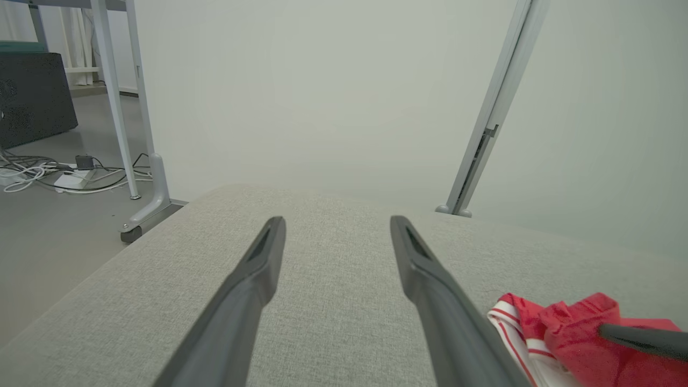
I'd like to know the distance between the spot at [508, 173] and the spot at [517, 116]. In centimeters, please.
Close to 16.1 cm.

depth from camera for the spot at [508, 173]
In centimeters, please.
I'd say 75.2 cm.

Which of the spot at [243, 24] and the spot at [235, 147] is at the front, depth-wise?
The spot at [243, 24] is closer.

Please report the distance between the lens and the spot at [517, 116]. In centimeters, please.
Approximately 68.6 cm.

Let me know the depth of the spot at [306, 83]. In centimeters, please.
Looks like 71.0 cm.

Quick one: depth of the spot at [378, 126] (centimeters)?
About 73.9 cm from the camera.

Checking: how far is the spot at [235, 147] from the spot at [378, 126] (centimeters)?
I get 44.0 cm.

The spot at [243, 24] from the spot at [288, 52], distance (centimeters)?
Somewhere around 13.2 cm.

